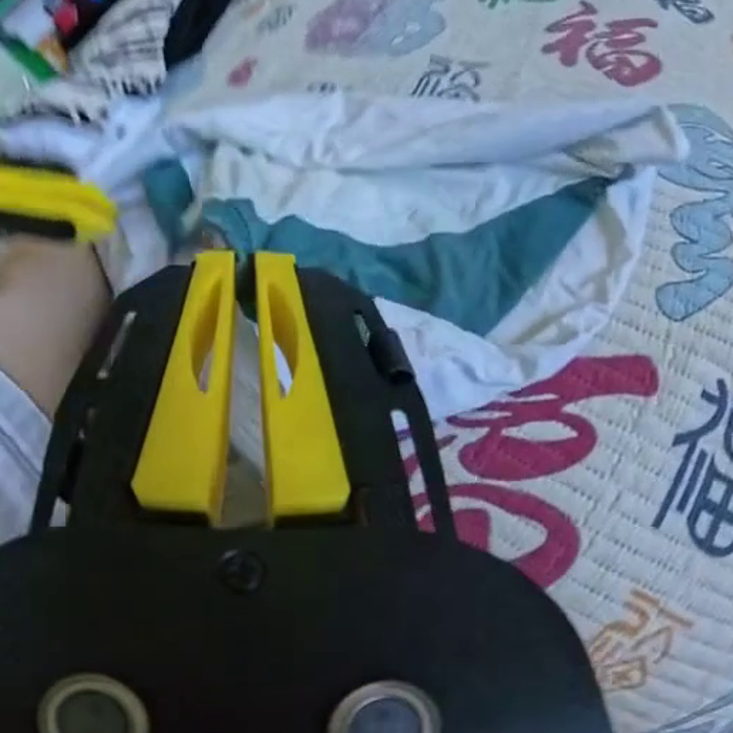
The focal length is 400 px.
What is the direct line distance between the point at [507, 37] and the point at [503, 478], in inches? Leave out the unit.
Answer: 14.9
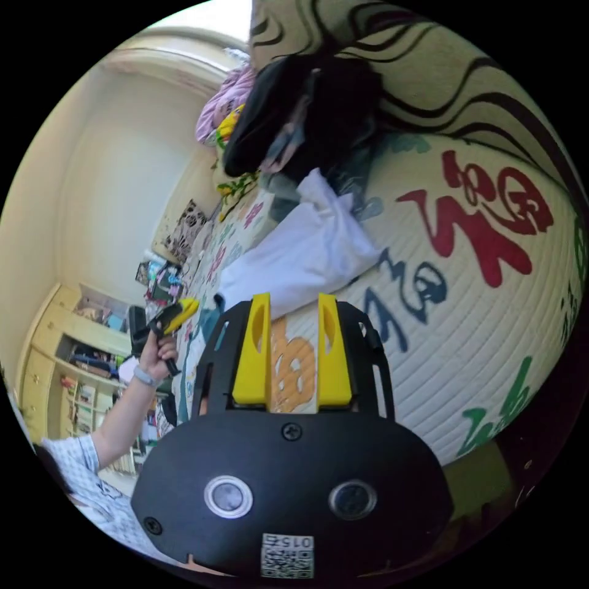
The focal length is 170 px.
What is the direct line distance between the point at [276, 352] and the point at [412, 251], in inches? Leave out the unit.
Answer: 8.9
